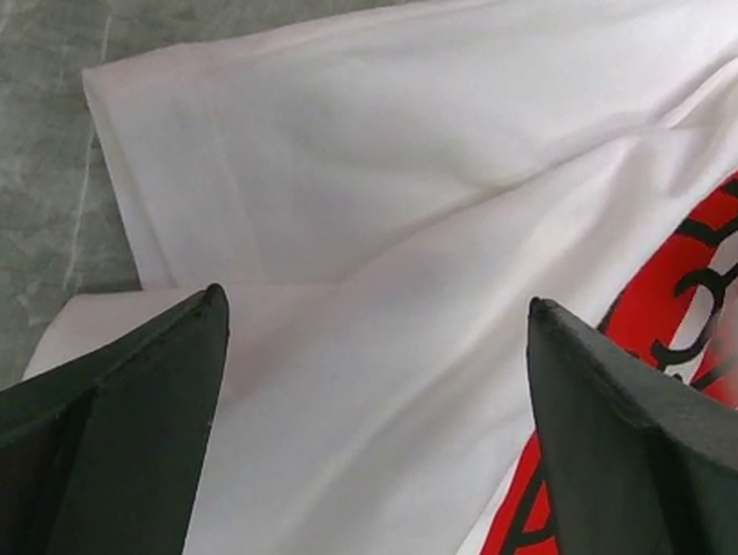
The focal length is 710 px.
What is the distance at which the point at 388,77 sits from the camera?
20.2 cm

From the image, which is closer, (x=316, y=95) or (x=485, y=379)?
(x=316, y=95)

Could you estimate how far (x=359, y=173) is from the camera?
0.210 meters

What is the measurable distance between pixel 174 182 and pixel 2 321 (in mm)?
56

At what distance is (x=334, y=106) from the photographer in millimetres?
199

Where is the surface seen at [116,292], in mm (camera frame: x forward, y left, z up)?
(196, 68, -4)

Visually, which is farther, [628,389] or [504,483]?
[504,483]

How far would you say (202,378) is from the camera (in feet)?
0.447

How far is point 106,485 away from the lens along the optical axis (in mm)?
95

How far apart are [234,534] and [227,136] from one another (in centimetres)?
12.8

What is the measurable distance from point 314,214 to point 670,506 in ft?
0.497

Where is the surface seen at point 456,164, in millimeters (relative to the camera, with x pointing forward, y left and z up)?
(221, -28, 36)

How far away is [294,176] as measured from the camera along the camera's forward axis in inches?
7.96

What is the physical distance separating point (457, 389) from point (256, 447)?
69mm

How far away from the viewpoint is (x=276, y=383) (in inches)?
8.84

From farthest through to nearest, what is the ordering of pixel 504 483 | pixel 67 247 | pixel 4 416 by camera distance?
1. pixel 504 483
2. pixel 67 247
3. pixel 4 416

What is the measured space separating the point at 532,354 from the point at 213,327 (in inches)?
2.53

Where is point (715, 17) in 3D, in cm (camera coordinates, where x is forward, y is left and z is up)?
(23.5, -12.1, 9.1)

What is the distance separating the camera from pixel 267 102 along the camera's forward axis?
191 mm

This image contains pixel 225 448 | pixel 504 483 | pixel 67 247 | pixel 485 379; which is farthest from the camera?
pixel 504 483

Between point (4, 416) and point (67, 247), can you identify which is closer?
point (4, 416)

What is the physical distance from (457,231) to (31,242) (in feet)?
0.396

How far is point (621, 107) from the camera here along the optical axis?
234 millimetres
